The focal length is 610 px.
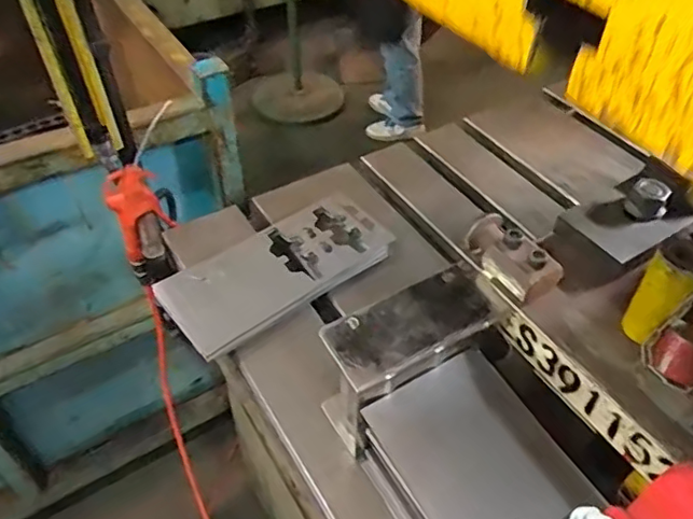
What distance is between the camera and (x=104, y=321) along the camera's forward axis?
48.40 inches

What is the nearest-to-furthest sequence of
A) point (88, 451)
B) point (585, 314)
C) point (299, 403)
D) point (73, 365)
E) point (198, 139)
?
point (585, 314) → point (299, 403) → point (198, 139) → point (73, 365) → point (88, 451)

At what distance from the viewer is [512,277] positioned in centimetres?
55.1

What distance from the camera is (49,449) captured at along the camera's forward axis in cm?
137.5

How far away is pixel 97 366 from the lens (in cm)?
127.3

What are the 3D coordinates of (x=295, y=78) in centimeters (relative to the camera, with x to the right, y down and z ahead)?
(-23.0, -83.0, 277.8)

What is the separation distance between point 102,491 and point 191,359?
51.1cm

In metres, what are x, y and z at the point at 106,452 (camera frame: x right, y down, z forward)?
(-0.580, 0.467, 1.511)

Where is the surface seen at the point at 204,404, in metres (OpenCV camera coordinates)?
(-0.368, 0.375, 1.607)

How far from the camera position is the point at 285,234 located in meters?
0.787

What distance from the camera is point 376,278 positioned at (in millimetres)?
769

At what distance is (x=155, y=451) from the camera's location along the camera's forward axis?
1578 mm

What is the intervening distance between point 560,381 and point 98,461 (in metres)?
1.302

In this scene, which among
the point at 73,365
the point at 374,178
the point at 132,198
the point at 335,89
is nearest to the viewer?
the point at 132,198

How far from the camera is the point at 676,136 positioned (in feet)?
0.695

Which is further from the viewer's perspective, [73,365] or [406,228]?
[73,365]

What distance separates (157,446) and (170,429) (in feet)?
0.196

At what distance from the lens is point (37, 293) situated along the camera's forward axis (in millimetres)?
1120

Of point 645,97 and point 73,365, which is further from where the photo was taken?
point 73,365

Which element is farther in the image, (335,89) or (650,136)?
(335,89)

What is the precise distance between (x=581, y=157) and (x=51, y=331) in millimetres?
1004

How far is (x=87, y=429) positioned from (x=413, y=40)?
70.05 inches

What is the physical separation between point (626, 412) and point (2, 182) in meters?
0.870
